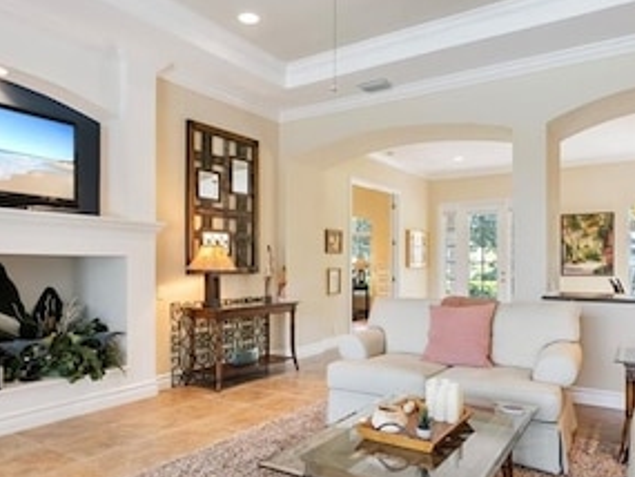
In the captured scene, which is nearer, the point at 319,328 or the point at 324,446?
the point at 324,446

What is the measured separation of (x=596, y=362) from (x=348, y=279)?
3.62m

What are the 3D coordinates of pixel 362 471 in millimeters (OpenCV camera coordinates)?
(157, 809, 1763)

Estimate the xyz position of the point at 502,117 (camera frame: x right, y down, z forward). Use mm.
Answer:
(1590, -1018, 4548)

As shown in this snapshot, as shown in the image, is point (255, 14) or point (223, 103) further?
point (223, 103)

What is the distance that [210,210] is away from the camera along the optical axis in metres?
5.06

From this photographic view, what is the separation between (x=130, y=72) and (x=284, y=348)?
3.18 metres

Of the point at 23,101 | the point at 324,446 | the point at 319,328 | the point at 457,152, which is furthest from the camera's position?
the point at 457,152

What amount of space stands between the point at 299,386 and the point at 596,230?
5.69 m

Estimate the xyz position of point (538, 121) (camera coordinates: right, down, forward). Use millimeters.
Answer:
(1816, -939, 4346)

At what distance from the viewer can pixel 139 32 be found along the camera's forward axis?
13.2 feet

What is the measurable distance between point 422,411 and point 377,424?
0.23m

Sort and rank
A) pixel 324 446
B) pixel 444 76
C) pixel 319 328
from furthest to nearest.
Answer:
1. pixel 319 328
2. pixel 444 76
3. pixel 324 446

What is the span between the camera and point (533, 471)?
2.65 metres

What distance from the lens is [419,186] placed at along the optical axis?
9.60 metres

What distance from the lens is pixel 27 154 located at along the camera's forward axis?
3.81 metres

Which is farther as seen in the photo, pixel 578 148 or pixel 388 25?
pixel 578 148

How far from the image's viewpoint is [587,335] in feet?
13.5

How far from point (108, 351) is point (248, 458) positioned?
173 cm

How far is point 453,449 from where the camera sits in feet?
6.44

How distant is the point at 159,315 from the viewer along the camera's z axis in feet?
15.1

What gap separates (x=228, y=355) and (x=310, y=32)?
290cm

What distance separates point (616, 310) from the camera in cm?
402
